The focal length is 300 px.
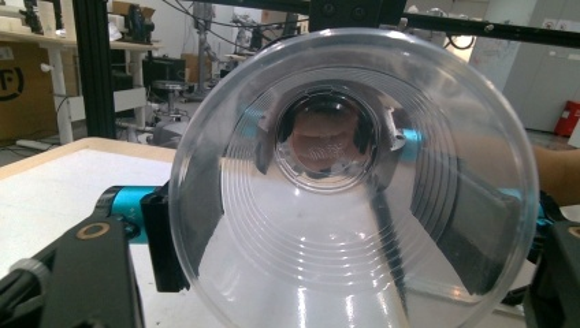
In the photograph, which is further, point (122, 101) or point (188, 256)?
point (122, 101)

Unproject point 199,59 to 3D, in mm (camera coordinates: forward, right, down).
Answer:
(3492, -1059, -1226)

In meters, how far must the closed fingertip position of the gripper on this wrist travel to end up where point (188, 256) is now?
0.05

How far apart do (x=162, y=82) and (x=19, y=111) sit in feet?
3.77

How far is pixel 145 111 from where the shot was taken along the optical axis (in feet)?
8.41

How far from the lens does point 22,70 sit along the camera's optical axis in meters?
1.95

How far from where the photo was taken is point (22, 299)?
0.06 meters

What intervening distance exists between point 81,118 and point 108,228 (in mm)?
2119

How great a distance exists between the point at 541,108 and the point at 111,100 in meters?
5.22

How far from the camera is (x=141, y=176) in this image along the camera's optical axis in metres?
0.46

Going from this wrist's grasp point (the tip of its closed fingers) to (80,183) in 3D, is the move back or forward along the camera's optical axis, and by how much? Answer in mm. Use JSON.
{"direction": "forward", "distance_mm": 297}

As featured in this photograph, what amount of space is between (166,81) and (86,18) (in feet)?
6.61

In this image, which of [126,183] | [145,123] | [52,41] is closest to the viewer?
[126,183]

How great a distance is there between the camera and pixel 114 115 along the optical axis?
1.23 metres

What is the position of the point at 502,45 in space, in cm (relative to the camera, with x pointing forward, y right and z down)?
(398.8, 290.9, -159.5)

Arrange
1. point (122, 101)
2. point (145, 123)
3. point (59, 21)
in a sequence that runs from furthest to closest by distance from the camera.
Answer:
point (145, 123) → point (122, 101) → point (59, 21)

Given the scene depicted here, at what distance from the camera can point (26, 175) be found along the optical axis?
41.0cm

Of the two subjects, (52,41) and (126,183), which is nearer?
(126,183)

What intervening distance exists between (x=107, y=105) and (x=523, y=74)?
4965 mm

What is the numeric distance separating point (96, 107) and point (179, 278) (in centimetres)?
130.0

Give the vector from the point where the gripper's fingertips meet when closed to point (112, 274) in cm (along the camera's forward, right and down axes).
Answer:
(-5.6, -4.4, 1.5)

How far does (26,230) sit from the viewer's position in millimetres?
305

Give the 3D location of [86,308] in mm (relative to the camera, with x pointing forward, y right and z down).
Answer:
(48, -33, 24)

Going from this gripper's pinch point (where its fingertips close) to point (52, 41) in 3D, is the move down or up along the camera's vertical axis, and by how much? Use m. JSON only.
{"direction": "up", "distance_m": 0.666}

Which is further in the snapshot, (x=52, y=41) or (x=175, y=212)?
(x=52, y=41)

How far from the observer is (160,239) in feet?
0.29

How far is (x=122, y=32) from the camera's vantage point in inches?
87.79
